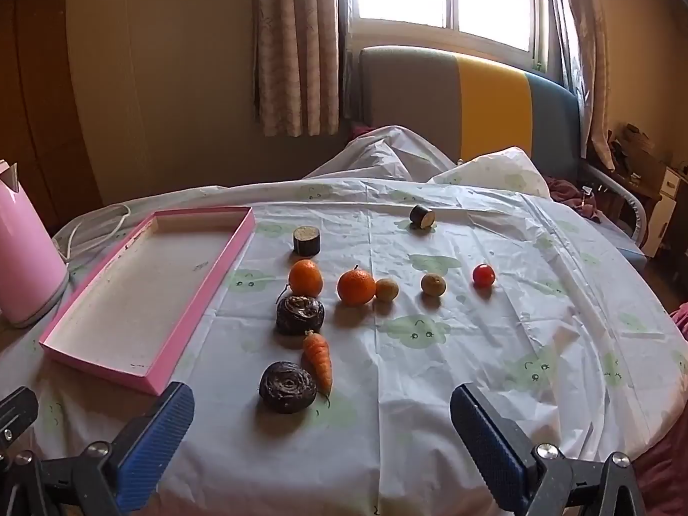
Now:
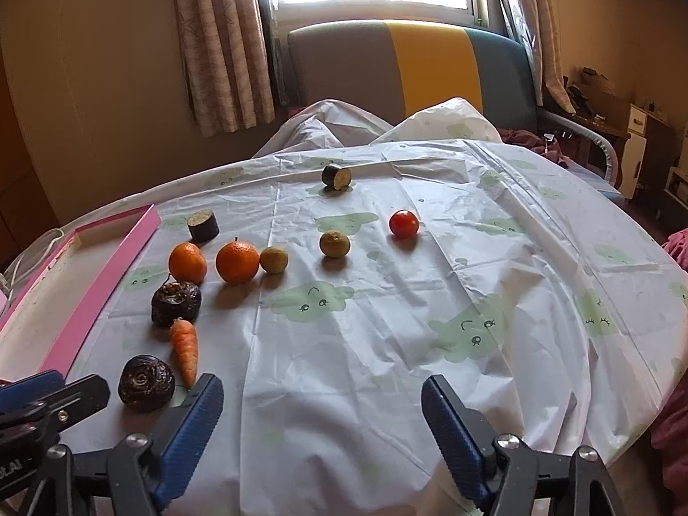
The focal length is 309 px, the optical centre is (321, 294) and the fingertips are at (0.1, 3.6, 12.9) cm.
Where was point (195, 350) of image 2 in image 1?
[329, 361]
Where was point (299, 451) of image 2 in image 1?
[424, 447]
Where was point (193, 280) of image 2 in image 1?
[313, 295]
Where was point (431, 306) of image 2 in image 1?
[505, 348]
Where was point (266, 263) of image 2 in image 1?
[380, 292]
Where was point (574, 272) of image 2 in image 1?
[601, 335]
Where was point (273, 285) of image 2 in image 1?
[384, 312]
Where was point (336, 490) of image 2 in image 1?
[450, 474]
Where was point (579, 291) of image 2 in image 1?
[603, 350]
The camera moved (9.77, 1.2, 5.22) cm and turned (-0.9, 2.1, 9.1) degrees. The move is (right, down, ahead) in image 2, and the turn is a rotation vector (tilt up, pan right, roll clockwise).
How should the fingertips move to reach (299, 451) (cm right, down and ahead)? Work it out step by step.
Same point in image 1: (424, 447)
Lens distortion: too large to triangulate
Depth ≈ 15.3 cm
Right of the camera ≈ -1.2 cm
Down from the camera ≈ 8.6 cm
From the fingertips = (right, down, depth) − fingertips = (-1.2, 8.6, 15.3) − (0.1, 3.6, 12.9) = (-1.3, 5.0, 2.4) cm
Between the fingers? no
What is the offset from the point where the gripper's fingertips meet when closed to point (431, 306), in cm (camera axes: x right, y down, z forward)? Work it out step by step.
Same point in image 1: (505, 348)
Lens distortion: too large to triangulate
Depth ≈ 22.1 cm
Right of the camera ≈ 8.3 cm
Down from the camera ≈ 0.9 cm
From the fingertips = (right, down, depth) − fingertips = (8.3, 0.9, 22.1) − (0.1, 3.6, 12.9) = (8.2, -2.7, 9.2) cm
Between the fingers? no
